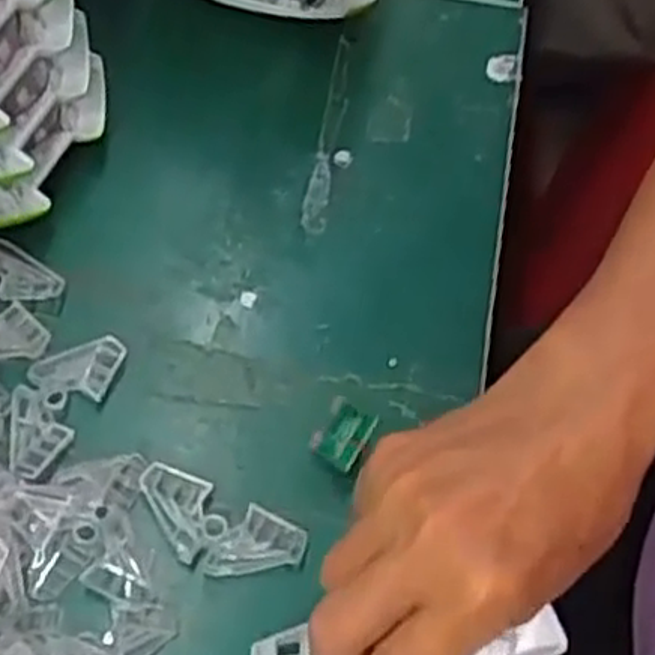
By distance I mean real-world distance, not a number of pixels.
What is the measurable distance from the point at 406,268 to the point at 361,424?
9.2cm

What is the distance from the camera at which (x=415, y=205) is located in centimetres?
46.8

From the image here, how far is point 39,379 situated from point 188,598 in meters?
0.109

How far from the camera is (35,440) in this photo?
387 millimetres

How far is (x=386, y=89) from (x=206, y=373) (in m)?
0.178

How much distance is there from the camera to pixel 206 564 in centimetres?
37.5

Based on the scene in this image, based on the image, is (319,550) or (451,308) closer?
(319,550)

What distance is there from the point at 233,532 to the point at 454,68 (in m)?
0.263

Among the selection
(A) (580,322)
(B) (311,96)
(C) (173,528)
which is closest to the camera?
(A) (580,322)

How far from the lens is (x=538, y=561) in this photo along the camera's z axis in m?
0.298

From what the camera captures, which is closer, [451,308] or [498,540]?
[498,540]

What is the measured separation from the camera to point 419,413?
41.7 centimetres

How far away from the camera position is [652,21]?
79.3 cm

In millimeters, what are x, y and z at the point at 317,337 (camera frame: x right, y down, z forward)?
(-4, 4, 429)

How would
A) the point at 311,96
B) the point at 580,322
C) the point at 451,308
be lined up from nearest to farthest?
the point at 580,322
the point at 451,308
the point at 311,96

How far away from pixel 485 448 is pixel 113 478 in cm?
15.0

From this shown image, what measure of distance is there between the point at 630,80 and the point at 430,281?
1.718 ft

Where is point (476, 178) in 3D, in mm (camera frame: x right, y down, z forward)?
(70, -70, 482)

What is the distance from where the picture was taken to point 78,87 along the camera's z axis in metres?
0.433

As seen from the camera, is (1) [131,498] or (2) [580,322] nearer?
(2) [580,322]

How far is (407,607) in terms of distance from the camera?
30.5 centimetres

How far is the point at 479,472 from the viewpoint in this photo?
315 mm

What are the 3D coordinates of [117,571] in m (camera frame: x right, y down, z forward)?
(-0.078, 0.091, 0.364)
